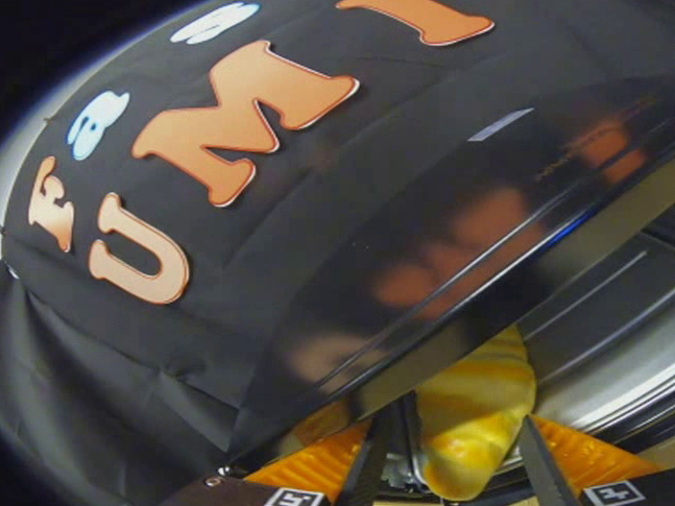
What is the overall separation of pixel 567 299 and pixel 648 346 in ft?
0.268

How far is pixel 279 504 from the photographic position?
6.6 cm

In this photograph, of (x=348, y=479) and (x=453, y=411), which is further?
(x=453, y=411)

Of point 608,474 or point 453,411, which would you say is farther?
point 453,411

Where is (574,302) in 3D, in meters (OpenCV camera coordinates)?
(0.152, 0.033, 0.181)

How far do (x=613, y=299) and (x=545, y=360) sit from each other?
0.062 metres

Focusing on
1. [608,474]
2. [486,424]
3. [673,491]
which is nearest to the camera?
[673,491]

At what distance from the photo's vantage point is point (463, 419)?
133 millimetres

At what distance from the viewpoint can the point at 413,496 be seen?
6.64 inches

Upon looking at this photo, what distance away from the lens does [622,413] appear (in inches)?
3.95

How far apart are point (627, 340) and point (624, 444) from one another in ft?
0.225

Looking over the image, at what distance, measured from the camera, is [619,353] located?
0.122 m

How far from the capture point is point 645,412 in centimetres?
9.4

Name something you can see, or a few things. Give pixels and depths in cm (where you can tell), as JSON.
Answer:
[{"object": "toaster oven", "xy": [606, 230]}, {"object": "metal tray", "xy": [658, 335], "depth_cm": 10.7}]

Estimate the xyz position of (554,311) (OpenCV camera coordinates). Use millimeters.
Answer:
(143, 42, 191)

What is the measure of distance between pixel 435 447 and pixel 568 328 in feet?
0.389

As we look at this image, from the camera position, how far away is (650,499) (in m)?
0.033

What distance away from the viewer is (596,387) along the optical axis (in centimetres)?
12.0
